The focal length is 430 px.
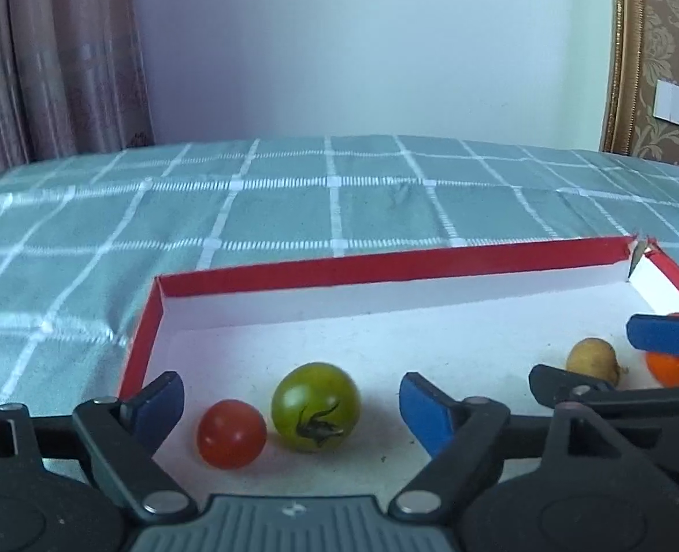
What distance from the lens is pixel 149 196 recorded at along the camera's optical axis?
0.38 metres

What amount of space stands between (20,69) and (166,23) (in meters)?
0.46

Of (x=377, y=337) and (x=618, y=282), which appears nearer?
(x=377, y=337)

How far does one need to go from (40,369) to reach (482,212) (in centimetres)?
35.1

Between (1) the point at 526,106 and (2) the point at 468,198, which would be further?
(1) the point at 526,106

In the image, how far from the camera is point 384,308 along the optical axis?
0.24 meters

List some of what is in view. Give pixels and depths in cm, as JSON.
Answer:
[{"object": "shallow red-rimmed tray", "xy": [421, 261], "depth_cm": 23.5}, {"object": "checked counter", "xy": [248, 209], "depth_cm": 35.5}, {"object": "green tomato", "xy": [315, 407], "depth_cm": 15.1}, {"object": "red cherry tomato", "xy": [232, 433], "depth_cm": 14.6}]

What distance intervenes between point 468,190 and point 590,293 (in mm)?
178

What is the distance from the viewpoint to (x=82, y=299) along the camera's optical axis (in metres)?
0.24

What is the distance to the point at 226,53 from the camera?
3.309ft

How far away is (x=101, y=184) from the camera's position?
407 mm

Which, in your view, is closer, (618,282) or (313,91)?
(618,282)

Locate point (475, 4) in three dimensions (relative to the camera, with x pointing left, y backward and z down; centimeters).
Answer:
(-33.9, -83.4, -63.3)

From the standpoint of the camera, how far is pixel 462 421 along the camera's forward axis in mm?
101

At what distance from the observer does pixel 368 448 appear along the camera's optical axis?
167 mm

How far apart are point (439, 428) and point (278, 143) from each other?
0.47 meters

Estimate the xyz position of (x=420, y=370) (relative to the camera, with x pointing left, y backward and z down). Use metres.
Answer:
(-0.040, -0.204, 0.045)

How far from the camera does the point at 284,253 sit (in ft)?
0.99
